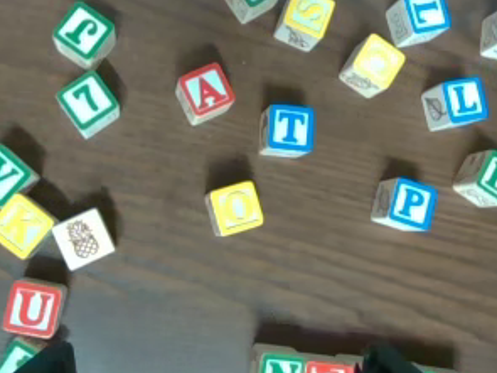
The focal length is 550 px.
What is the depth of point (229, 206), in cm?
35.6
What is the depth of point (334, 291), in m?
0.391
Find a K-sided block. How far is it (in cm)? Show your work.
Position in the image: (83, 36)
Edges: (62, 20), (108, 53)
Span in pixels = √((108 − 62)² + (53 − 20)²) = 57 px
Actual span ≈ 3.6 cm
Distance from the camera = focal length × actual span ÷ span in pixels = 550 × 3.6 ÷ 57 = 34.7 cm
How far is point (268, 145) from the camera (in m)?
0.363
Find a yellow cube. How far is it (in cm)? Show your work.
Position in the image: (19, 228)
Edges: (0, 209), (41, 242)
Span in pixels = √((41 − 0)² + (242 − 209)²) = 53 px
Actual span ≈ 3.2 cm
Distance from the camera = focal length × actual span ÷ span in pixels = 550 × 3.2 ÷ 53 = 33.2 cm
